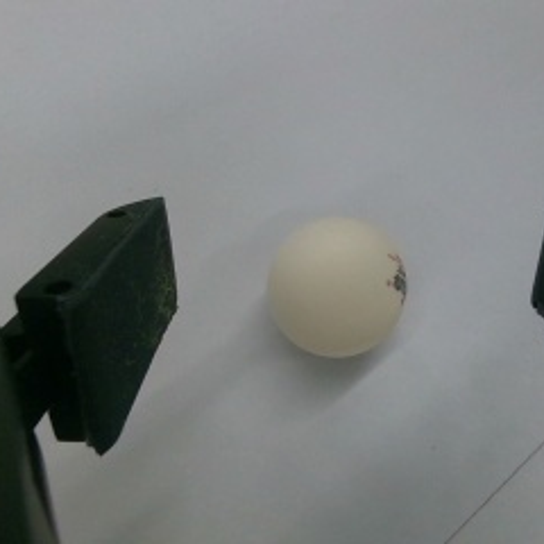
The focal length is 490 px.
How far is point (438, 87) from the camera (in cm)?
20.7
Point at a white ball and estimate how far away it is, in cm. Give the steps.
Location: (338, 286)
Edge pixels: (337, 218), (337, 357)
Span in pixels = 357 - 218 = 139 px
Real span ≈ 3.7 cm
Distance from the camera = focal length * real span / span in pixels = 490 * 3.7 / 139 = 13.0 cm
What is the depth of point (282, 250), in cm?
13.1
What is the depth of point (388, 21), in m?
0.218
